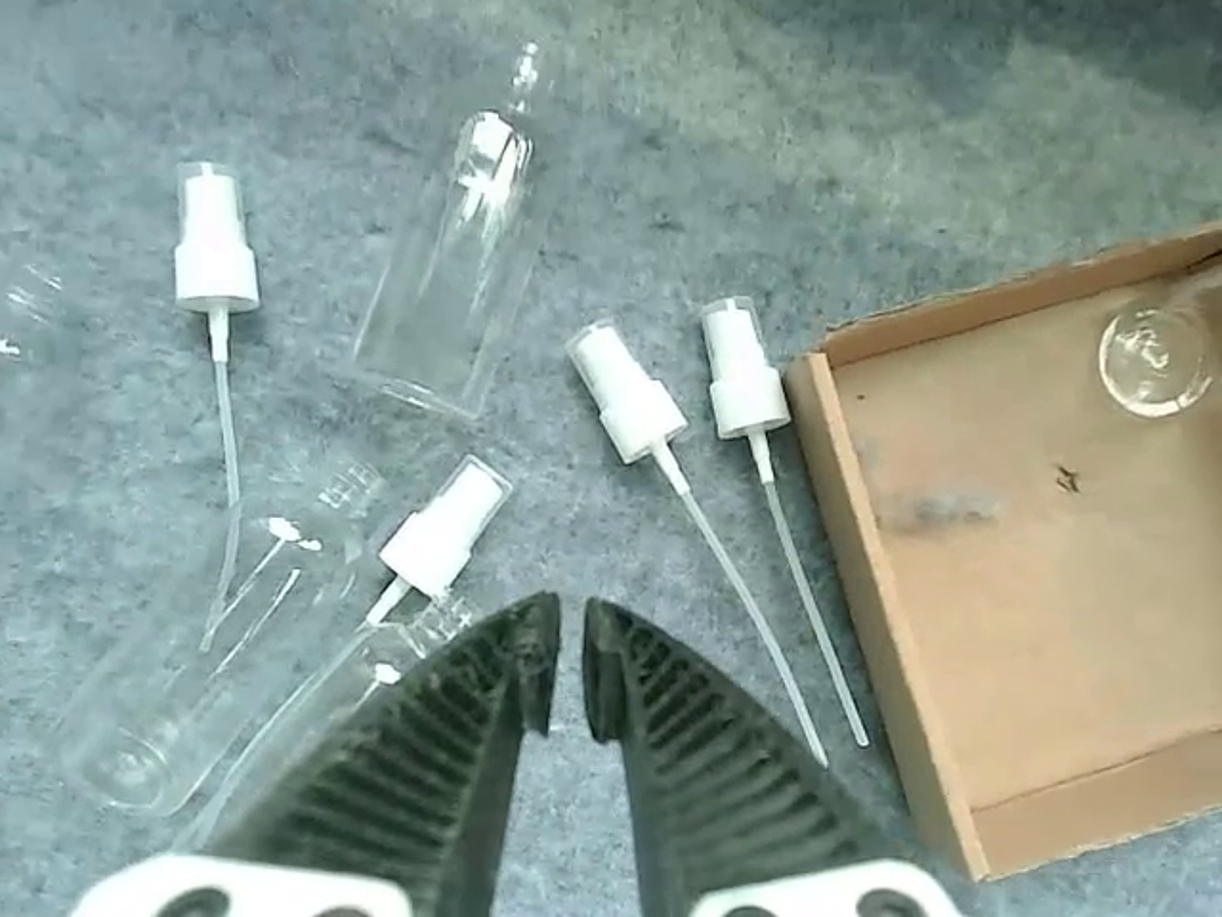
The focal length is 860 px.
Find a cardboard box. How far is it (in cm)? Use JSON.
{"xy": [1041, 640], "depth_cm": 27.3}
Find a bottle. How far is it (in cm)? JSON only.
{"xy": [222, 650], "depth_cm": 26.4}
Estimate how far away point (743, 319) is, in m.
0.262
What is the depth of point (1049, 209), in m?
0.283
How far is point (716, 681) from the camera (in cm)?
10.8
